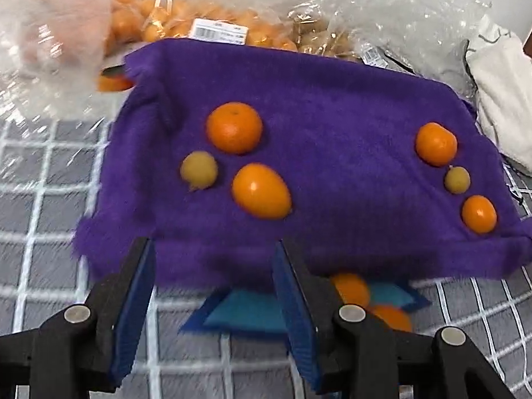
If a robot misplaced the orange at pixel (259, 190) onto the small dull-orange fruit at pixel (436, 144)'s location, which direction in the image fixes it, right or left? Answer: left
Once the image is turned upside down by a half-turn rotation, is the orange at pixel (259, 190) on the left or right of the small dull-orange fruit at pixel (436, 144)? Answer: right
